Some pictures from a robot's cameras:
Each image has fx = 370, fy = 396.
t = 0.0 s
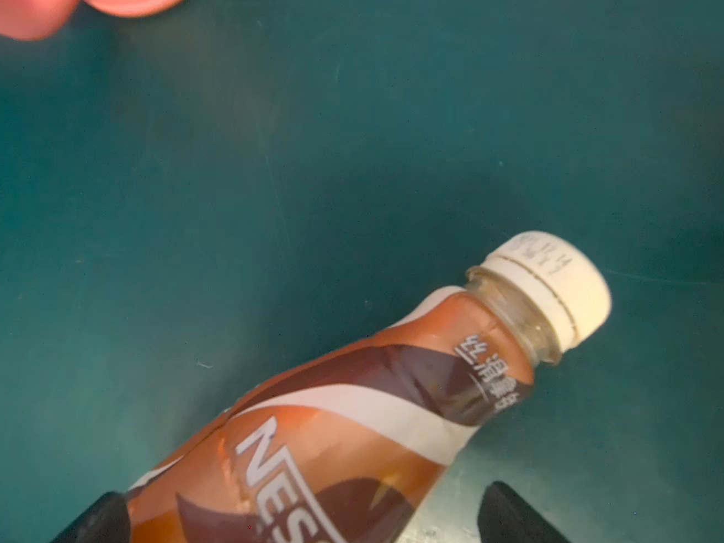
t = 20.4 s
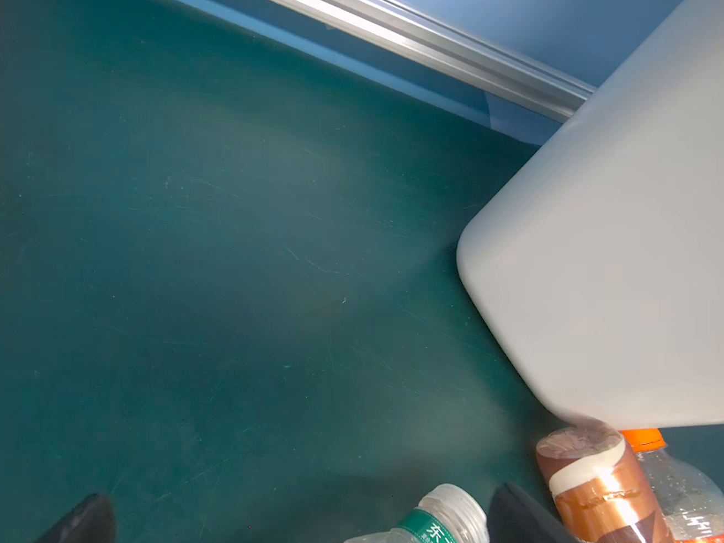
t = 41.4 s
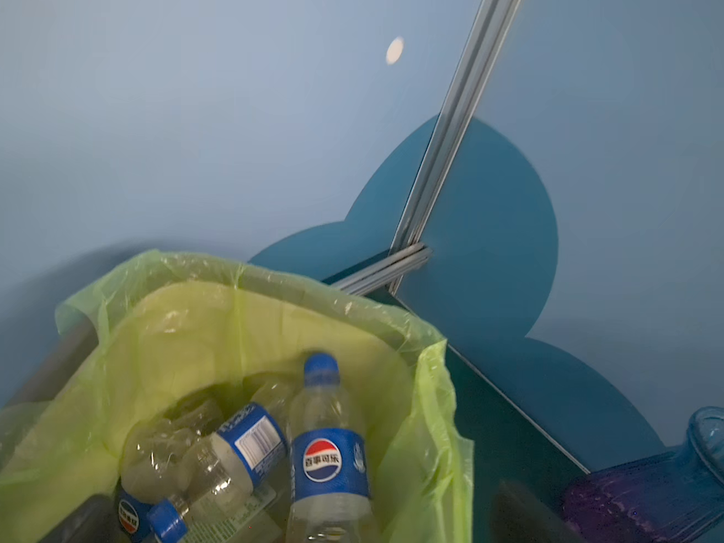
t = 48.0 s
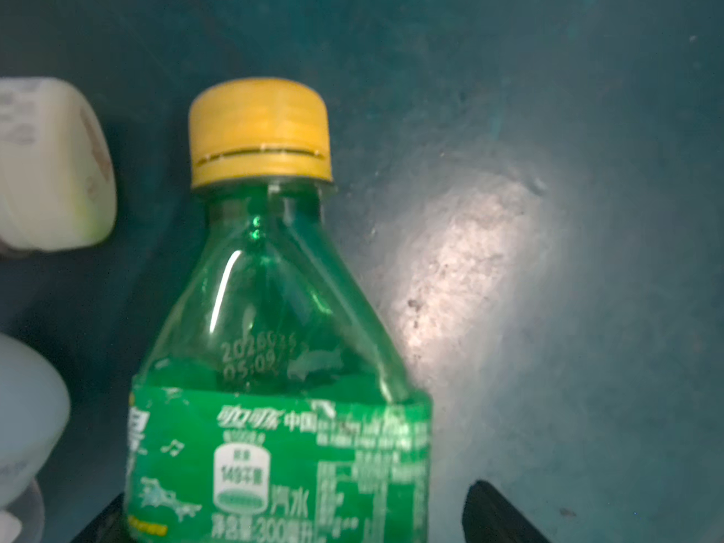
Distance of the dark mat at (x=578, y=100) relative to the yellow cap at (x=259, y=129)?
0.088 m
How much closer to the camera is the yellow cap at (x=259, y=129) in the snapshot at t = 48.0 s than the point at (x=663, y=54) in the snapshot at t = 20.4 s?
0.137 m
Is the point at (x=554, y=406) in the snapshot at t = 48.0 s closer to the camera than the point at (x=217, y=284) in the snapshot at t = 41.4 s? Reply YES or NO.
YES
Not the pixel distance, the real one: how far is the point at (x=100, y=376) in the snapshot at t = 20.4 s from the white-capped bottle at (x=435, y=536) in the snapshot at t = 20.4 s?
0.218 m
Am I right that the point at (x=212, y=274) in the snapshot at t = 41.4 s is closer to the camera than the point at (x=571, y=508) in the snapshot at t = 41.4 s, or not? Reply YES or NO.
YES
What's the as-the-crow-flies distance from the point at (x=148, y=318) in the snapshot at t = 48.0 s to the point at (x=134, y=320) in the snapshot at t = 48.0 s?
0.004 m
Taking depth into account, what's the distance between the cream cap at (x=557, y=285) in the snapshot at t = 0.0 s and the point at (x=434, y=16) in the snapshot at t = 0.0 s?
0.102 m
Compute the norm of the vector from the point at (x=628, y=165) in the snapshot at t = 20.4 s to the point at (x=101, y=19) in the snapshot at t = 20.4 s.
0.425 m
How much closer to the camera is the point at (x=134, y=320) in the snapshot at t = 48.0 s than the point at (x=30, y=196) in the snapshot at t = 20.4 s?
0.132 m
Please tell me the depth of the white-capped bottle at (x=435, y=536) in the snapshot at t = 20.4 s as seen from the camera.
0.217 m
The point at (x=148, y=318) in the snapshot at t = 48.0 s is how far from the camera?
0.096 m
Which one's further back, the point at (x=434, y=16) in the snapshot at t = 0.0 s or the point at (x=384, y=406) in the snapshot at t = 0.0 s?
The point at (x=434, y=16) in the snapshot at t = 0.0 s
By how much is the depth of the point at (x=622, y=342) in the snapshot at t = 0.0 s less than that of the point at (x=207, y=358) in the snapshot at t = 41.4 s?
0.178 m
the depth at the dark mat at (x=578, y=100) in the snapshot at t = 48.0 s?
0.113 m
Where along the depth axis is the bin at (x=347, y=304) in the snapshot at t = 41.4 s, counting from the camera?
0.274 m
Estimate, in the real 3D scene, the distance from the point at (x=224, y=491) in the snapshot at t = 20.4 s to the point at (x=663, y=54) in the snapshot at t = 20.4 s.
0.321 m
